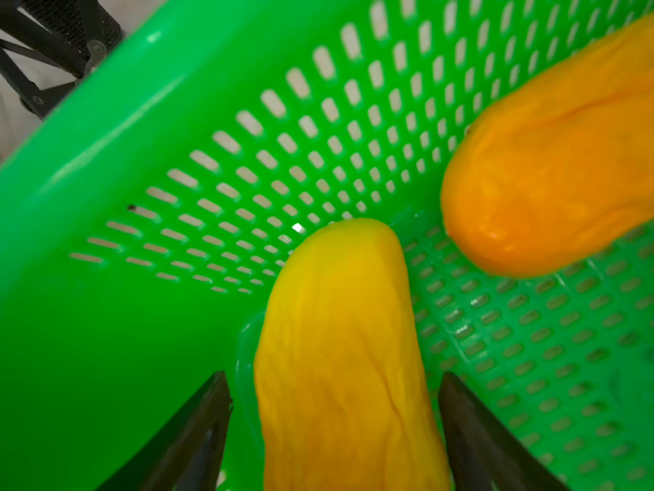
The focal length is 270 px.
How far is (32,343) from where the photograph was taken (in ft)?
0.259

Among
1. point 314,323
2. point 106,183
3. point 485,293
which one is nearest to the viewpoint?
point 106,183

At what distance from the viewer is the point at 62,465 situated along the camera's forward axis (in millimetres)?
88

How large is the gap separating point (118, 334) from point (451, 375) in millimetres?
108

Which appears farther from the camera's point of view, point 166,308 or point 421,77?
point 166,308

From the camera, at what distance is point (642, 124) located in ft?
0.209

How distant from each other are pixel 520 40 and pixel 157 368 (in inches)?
6.43

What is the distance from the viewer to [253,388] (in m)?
0.135

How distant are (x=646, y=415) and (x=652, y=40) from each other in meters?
0.107

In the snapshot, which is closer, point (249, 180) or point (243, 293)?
point (249, 180)

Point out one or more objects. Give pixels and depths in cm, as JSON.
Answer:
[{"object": "yellow mango", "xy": [337, 297], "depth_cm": 8.5}, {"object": "basket", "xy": [167, 149], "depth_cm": 6.2}]

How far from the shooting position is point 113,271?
0.081 metres

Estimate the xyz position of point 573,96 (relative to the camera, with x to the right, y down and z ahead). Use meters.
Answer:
(0.066, -0.037, 0.069)

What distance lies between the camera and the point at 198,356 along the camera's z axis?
12.5 cm

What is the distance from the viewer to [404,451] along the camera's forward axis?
72mm

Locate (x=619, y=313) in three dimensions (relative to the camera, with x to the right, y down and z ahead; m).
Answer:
(0.105, 0.023, 0.095)

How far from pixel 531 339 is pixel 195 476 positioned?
117 mm

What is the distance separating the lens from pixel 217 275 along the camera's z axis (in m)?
0.103
